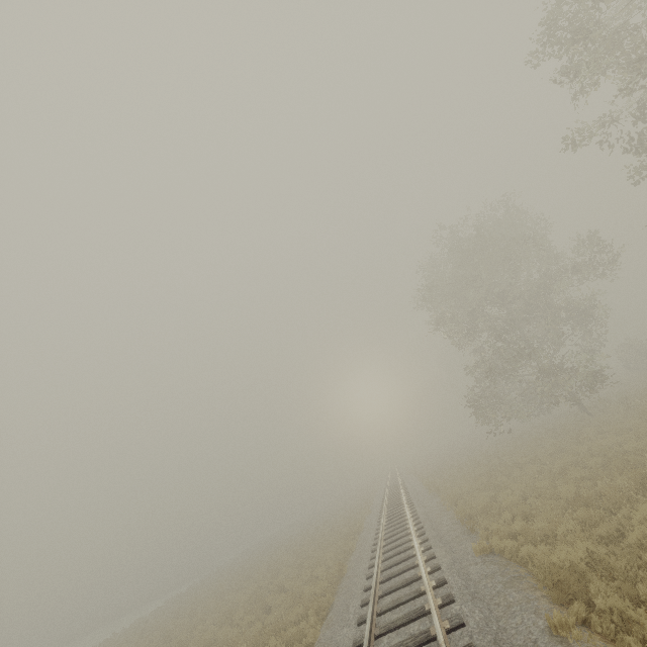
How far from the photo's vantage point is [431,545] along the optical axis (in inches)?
439

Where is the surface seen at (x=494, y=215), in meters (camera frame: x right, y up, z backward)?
(14.85, 9.33, -28.03)

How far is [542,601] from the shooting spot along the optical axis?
6141 mm

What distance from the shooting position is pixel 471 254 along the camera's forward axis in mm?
24984

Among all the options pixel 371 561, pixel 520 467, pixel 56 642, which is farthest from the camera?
pixel 56 642

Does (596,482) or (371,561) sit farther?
(371,561)

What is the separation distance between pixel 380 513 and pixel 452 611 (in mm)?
17742

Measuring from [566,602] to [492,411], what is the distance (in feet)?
64.1

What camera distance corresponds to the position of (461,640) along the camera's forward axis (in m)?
5.75

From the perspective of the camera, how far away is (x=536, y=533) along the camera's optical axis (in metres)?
9.31

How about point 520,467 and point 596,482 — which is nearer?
point 596,482

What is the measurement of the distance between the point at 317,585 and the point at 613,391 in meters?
29.8

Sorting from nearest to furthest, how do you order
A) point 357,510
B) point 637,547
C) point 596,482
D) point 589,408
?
point 637,547
point 596,482
point 589,408
point 357,510

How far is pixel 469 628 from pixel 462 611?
688 millimetres

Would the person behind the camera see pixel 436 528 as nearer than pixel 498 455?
Yes

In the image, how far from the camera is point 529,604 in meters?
6.14

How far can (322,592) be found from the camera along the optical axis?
13.2m

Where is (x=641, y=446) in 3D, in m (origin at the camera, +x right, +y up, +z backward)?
(11.54, -4.46, -11.74)

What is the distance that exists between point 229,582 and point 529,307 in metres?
32.1

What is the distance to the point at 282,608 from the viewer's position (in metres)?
13.6

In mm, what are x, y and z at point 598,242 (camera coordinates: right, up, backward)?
(17603, 5200, -20672)
